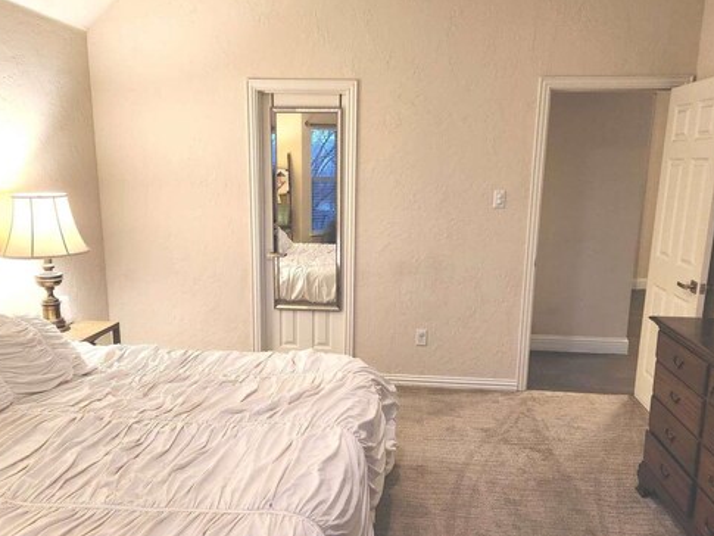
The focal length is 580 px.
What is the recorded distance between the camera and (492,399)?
152 inches

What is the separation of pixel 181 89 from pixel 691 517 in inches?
148

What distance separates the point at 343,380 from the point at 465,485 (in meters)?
0.89

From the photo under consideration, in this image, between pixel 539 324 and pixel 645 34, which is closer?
pixel 645 34

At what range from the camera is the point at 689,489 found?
2.30 metres

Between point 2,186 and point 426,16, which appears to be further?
point 426,16

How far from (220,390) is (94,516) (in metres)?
0.87

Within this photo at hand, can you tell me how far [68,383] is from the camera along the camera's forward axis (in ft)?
7.95

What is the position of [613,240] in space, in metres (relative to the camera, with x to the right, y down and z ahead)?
(2.14, -0.22, 4.86)

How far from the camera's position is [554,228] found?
489cm

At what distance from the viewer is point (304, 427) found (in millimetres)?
2022

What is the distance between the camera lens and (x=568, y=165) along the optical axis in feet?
15.8

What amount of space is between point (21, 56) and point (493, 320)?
3.27m

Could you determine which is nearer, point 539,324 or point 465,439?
point 465,439

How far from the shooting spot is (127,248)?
4183 mm

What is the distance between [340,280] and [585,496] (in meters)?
2.07

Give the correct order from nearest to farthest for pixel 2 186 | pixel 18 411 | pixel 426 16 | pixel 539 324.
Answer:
pixel 18 411, pixel 2 186, pixel 426 16, pixel 539 324

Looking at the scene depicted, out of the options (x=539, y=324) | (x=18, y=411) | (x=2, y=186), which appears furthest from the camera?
(x=539, y=324)

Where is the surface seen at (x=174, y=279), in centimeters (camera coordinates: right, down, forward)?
(-132, 8, 420)

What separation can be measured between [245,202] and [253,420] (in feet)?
7.34

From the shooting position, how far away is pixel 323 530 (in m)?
1.50

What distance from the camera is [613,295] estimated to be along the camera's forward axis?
16.1 ft

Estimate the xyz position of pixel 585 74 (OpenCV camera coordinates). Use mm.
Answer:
(1422, -1202, 3685)
